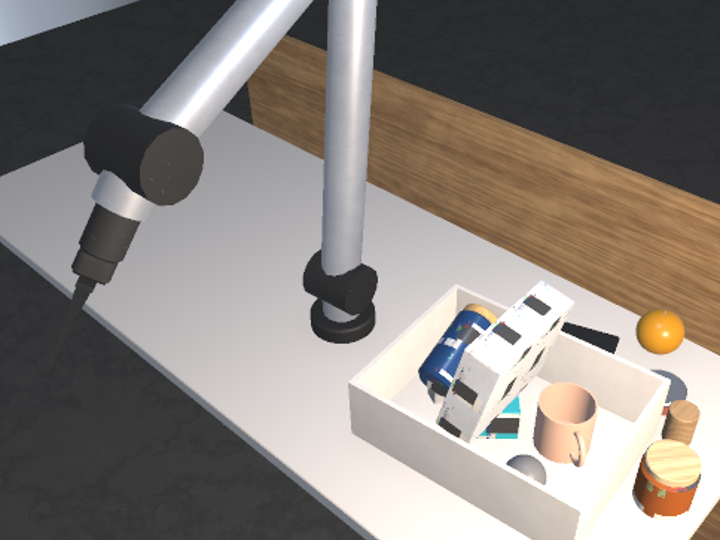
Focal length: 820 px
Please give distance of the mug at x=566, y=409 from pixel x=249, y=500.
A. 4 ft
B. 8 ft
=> A.
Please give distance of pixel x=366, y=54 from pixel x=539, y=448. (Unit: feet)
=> 2 ft
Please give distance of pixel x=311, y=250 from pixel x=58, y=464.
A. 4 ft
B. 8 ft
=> A.
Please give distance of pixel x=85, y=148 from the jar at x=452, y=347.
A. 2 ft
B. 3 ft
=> A.
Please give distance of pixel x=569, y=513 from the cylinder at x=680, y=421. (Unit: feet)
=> 1 ft
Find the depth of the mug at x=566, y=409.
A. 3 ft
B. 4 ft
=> B.
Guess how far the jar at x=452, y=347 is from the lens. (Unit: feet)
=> 4 ft
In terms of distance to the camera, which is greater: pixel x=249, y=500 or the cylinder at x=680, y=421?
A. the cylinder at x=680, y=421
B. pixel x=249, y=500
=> B.
